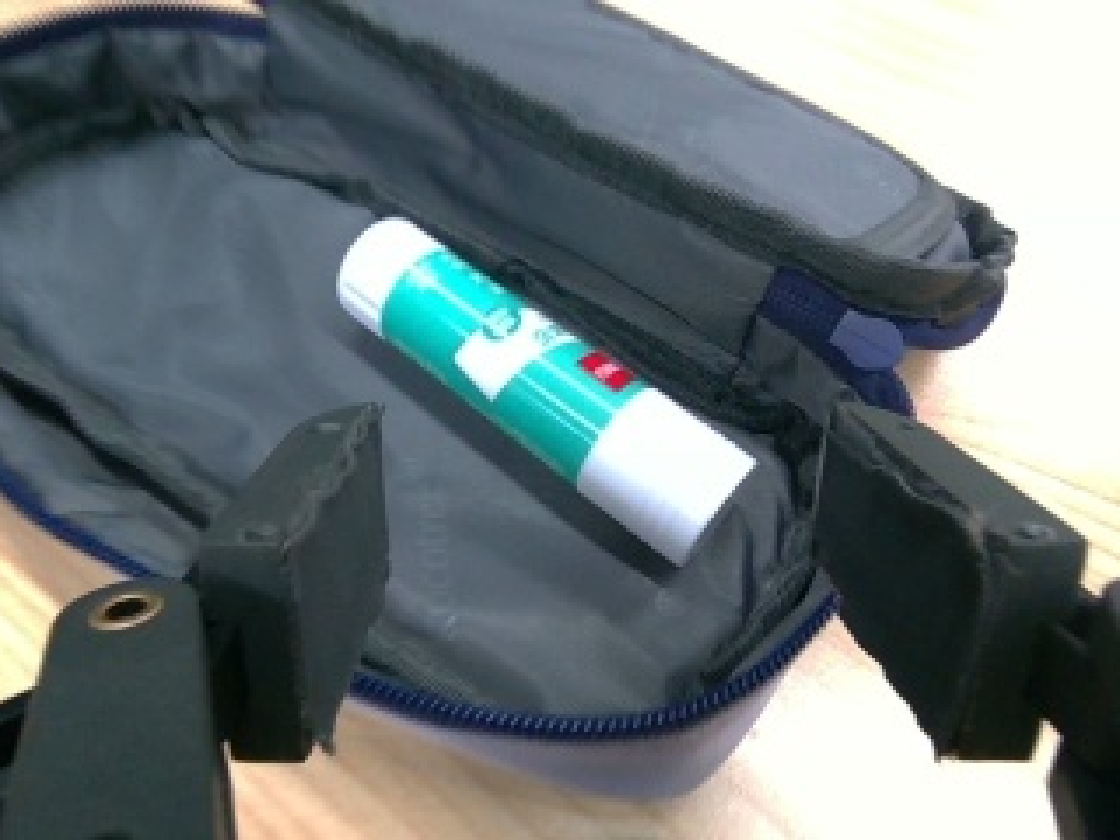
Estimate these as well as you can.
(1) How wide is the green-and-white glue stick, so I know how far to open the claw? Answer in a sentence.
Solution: Measured across, the green-and-white glue stick comes to 2.4 centimetres.
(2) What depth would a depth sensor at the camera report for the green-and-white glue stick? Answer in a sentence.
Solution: The green-and-white glue stick is at a depth of 14.7 centimetres.
